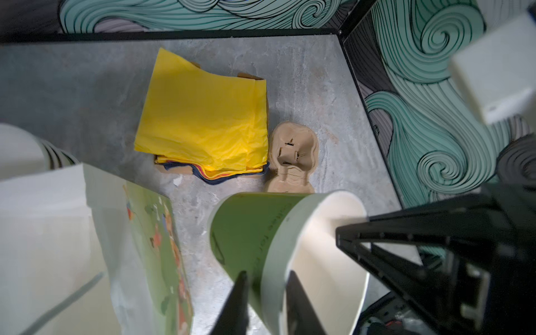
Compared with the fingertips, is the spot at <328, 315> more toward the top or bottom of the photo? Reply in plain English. The spot at <328, 315> is nearer the bottom of the photo than the fingertips.
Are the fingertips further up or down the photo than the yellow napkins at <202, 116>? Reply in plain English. The fingertips are further down in the photo.
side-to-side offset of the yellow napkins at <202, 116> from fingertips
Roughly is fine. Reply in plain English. The horizontal offset in the image from the tool tip to the yellow napkins at <202, 116> is 12 cm left.
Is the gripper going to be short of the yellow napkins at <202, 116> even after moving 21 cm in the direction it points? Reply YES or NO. YES
